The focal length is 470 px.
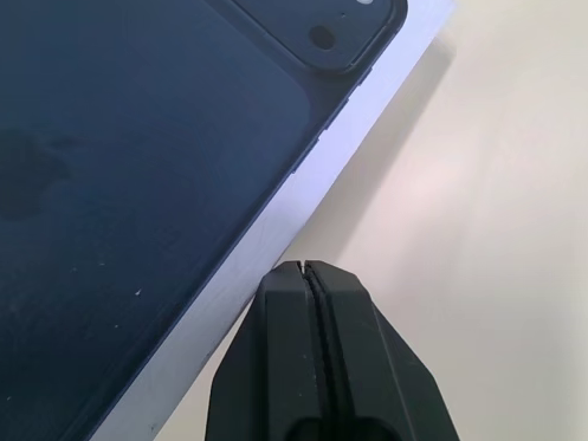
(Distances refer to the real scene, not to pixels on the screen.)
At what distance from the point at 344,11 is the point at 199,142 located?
51 mm

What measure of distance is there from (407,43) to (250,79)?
0.043m

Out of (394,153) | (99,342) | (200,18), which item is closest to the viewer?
(99,342)

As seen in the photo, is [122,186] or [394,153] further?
[394,153]

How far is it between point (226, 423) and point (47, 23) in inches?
3.28

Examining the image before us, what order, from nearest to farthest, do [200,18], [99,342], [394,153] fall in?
[99,342]
[200,18]
[394,153]

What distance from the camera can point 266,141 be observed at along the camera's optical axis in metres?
0.099

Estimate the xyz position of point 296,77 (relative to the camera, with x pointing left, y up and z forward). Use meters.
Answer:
(0.000, 0.032, 0.106)

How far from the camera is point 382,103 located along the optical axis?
112 mm

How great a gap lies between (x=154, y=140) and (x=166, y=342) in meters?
0.039

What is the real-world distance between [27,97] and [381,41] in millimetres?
80

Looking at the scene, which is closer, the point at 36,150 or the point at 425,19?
the point at 36,150

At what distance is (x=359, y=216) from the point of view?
0.447ft

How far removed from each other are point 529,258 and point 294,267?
0.084m

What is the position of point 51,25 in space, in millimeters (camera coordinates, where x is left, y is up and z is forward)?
(48, 39, 91)

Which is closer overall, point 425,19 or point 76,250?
point 76,250

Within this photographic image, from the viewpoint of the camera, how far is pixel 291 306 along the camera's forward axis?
0.079 m

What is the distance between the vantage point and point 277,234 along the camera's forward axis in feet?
0.308

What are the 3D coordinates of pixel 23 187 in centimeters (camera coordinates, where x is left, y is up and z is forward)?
(4.8, 0.6, 8.0)

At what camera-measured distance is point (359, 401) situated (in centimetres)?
5.8

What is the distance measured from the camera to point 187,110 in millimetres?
96

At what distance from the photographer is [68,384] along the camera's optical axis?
7.4cm

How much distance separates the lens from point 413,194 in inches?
5.59
